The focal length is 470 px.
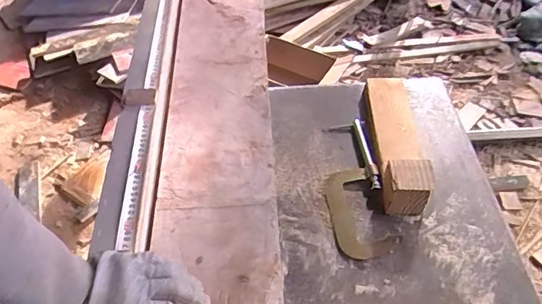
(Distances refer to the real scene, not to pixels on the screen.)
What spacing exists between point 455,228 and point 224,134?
0.380m

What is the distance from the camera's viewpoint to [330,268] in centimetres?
63.3

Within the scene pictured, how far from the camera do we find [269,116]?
31.64 inches

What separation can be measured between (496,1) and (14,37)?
2.240m

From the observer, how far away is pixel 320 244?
2.156ft

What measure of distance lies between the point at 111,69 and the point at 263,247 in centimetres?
138.6

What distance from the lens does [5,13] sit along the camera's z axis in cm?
226.5

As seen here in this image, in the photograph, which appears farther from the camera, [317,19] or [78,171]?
[317,19]

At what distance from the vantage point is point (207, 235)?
0.654 m

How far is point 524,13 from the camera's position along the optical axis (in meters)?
2.091

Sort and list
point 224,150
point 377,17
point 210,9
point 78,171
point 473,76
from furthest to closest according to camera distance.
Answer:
1. point 377,17
2. point 473,76
3. point 78,171
4. point 210,9
5. point 224,150

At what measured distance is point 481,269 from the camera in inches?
24.56

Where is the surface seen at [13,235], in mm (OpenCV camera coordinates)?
(-235, 76, 433)

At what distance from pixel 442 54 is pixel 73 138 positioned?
58.68 inches

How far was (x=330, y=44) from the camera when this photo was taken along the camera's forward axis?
199.5 cm

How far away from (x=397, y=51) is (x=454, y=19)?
35.1cm

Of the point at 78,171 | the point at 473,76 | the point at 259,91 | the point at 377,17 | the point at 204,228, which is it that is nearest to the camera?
the point at 204,228

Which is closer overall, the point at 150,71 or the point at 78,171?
the point at 150,71

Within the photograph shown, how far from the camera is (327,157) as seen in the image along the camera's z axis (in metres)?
0.762

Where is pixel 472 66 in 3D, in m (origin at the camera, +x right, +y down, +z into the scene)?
(0.806, -0.343, 1.895)

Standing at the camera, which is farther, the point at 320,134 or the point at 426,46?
the point at 426,46

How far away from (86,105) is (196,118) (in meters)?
1.232

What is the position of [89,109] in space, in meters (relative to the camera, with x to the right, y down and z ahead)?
(-0.716, -0.168, 1.869)
